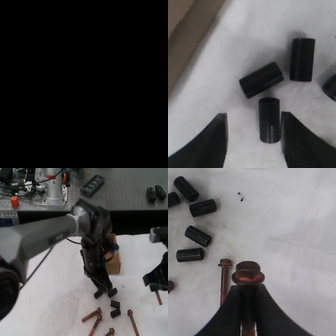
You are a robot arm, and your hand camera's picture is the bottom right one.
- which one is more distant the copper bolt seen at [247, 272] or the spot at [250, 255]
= spot at [250, 255]
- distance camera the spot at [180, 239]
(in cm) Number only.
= 23.4
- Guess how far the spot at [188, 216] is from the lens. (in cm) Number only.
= 23.2
